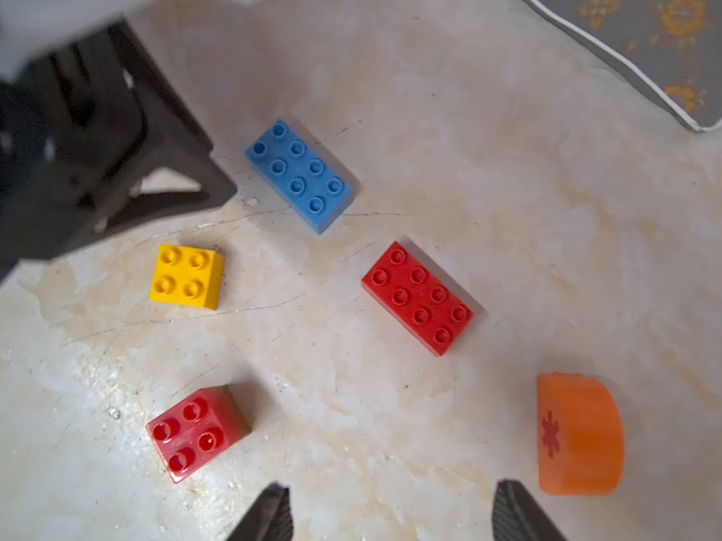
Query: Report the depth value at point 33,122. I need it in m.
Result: 0.117 metres or so.
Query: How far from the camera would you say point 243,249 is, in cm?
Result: It's 27.4 centimetres away.
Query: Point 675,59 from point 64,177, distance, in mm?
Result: Just about 341 millimetres.
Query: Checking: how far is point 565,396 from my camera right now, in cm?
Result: I'd estimate 22.8 centimetres.
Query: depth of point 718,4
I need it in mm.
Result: About 253 millimetres from the camera.
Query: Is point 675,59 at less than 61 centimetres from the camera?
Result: yep
